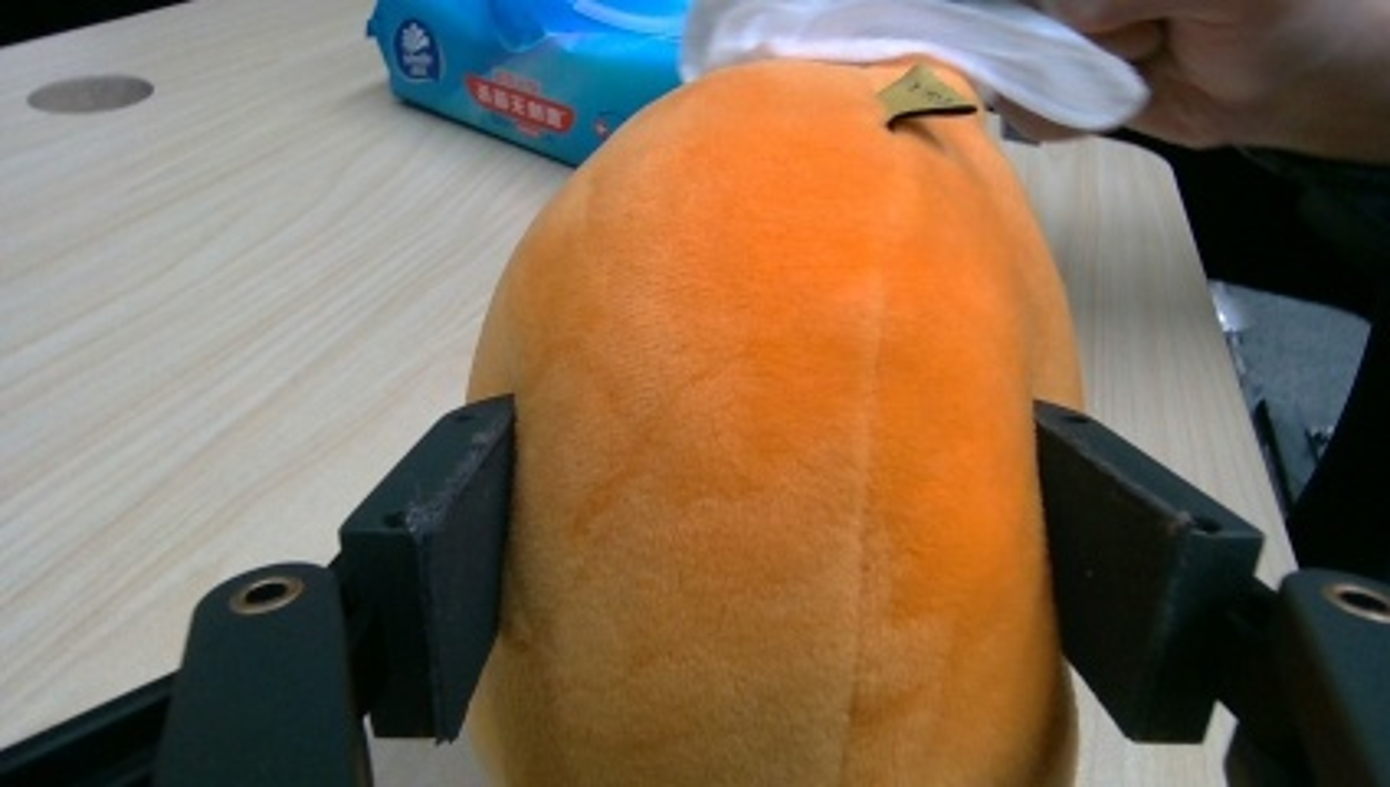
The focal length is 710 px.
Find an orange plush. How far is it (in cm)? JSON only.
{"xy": [788, 473], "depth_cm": 6.5}
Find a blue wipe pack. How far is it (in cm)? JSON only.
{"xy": [526, 73], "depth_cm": 30.5}
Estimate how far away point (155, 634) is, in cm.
15.4
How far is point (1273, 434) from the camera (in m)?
1.26
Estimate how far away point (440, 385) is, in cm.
21.8
